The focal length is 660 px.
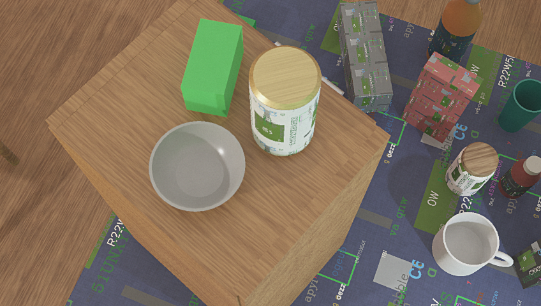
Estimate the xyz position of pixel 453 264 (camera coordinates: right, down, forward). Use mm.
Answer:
(303, 186, 1088)

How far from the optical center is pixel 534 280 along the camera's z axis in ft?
3.527

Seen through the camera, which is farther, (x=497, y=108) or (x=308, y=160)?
(x=497, y=108)

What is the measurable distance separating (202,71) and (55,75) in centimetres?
149.7

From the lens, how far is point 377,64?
3.955 feet

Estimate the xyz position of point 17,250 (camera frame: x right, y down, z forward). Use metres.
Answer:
(-0.706, 0.271, 1.833)

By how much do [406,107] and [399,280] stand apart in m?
0.312

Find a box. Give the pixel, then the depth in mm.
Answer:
(364, 56), 1212 mm

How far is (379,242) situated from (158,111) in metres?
0.581

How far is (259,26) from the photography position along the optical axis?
131.9cm

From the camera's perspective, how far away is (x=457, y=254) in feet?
3.758

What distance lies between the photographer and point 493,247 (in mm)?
1094

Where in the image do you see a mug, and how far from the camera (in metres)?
(467, 245), 1.151 metres

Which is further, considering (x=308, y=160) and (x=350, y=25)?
(x=350, y=25)

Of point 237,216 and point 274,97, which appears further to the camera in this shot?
point 237,216

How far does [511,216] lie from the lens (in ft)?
3.854

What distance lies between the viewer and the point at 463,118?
1245 millimetres

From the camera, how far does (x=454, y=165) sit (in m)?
1.137

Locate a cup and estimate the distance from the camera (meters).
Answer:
(527, 99), 1.198 meters

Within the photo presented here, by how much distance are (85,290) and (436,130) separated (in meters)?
0.682

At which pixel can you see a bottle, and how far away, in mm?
(520, 177), 1109 mm
